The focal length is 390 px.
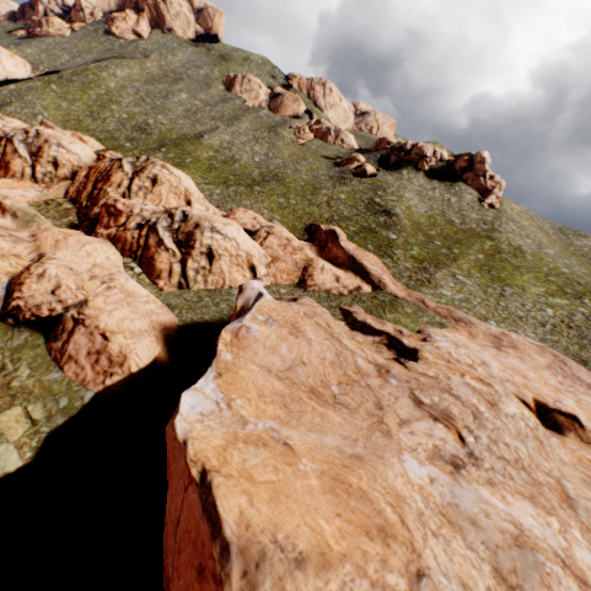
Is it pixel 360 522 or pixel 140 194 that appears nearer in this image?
pixel 360 522

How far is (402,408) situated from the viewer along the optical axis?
71.8ft

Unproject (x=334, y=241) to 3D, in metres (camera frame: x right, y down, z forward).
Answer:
(4.81, -6.91, 48.80)

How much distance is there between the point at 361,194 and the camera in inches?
2673

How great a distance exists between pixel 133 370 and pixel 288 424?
13281mm

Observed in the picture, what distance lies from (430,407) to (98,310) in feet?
76.6

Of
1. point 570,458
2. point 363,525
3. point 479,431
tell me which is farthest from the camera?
point 570,458

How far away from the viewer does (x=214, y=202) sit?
5641 centimetres

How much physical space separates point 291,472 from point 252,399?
4.84 m

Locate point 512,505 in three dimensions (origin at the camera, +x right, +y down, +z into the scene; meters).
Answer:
(8.95, 8.57, 17.84)

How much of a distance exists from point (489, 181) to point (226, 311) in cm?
6238

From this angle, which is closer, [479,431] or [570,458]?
[479,431]

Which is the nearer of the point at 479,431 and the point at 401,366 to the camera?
the point at 479,431

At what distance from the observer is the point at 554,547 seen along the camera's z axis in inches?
662

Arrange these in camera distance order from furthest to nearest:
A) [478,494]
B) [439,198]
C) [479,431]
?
[439,198] → [479,431] → [478,494]

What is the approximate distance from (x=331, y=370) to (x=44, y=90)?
83.5m

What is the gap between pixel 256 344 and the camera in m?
23.9

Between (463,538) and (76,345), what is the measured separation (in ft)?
82.5

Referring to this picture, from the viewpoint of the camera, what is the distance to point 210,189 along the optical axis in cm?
5988

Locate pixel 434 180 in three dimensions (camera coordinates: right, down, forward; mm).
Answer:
(26273, -22242, 74561)

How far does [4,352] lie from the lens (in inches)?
1056

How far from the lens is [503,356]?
35.5 metres

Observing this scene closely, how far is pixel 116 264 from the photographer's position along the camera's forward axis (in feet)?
118
